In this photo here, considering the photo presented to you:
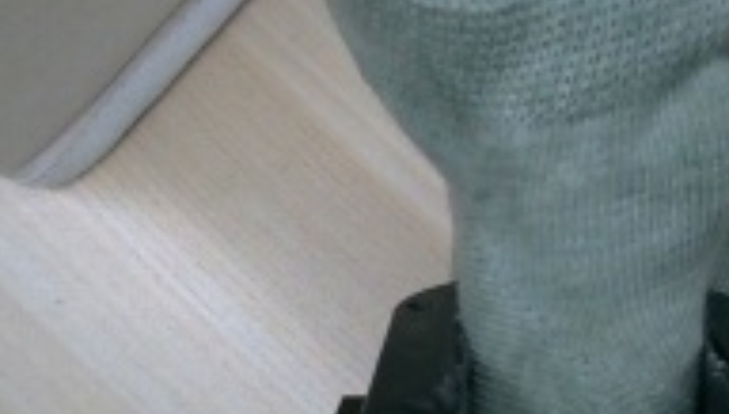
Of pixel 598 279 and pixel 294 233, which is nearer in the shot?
pixel 598 279

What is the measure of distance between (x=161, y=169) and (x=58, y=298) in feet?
0.130

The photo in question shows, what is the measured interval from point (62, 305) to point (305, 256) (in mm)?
60

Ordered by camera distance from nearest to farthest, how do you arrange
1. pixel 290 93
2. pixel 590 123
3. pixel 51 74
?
1. pixel 590 123
2. pixel 51 74
3. pixel 290 93

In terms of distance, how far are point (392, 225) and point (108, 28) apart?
7.1cm

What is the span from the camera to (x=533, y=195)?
0.248 feet

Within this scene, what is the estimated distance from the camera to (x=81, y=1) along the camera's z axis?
0.172 metres

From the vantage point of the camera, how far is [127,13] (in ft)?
0.605

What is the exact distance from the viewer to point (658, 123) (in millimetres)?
73

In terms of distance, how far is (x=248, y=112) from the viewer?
8.01 inches

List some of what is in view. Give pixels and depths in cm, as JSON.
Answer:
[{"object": "sock", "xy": [609, 207], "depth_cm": 7.4}]

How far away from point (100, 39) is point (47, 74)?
0.013 metres

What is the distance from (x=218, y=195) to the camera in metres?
0.203

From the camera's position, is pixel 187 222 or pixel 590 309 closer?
pixel 590 309

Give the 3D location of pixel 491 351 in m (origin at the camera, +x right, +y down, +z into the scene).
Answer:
(0.013, 0.014, 0.081)

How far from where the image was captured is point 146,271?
20.5cm

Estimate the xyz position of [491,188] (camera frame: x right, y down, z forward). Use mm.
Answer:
(12, -2, 77)

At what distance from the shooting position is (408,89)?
0.078m
